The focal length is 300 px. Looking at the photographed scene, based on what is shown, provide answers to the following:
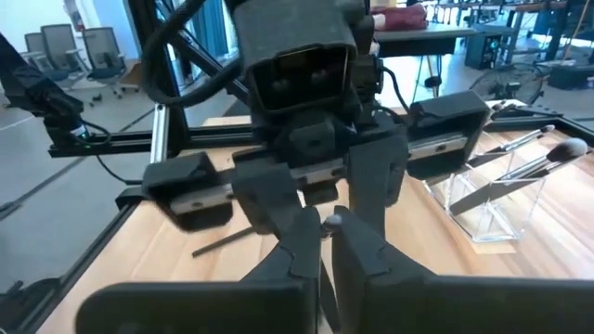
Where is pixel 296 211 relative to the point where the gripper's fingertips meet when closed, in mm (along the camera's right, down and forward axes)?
(-9, 3, 40)

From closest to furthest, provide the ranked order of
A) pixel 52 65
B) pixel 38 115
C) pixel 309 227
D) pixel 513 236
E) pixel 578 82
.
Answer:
pixel 309 227, pixel 513 236, pixel 38 115, pixel 578 82, pixel 52 65

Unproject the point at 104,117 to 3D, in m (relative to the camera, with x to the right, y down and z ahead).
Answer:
(-2.139, -0.580, 3.357)

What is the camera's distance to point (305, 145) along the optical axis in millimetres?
160

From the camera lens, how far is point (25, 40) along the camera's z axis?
3619 millimetres

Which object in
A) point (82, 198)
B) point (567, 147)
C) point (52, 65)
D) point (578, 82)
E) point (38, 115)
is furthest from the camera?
point (52, 65)

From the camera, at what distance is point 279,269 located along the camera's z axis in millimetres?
62

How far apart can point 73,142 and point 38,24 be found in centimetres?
443.1

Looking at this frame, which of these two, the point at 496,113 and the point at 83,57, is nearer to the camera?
the point at 496,113

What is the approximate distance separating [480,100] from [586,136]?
518 millimetres

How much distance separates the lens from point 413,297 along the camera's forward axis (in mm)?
45

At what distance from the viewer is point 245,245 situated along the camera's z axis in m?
0.348

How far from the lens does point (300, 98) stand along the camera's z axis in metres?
0.152

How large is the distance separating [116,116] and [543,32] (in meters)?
5.182

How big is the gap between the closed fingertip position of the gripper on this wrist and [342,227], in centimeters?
2.4

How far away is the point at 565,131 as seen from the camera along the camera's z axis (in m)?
0.531

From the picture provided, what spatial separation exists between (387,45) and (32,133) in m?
3.911

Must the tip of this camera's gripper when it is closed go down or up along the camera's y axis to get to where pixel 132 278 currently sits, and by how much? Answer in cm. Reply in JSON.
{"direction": "down", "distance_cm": 9.8}

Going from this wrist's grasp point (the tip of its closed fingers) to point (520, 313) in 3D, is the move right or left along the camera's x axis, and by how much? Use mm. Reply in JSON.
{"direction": "right", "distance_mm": 16}

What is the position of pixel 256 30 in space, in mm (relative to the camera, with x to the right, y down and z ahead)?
(-16, -59, 127)

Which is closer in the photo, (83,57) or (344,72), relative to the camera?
(344,72)

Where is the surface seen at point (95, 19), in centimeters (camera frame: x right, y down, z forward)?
(-262.5, -197.6, 391.8)

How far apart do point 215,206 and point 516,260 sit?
0.991 feet

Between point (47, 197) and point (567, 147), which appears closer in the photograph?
point (567, 147)

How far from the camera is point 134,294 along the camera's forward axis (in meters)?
0.034

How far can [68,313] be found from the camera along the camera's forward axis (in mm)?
284
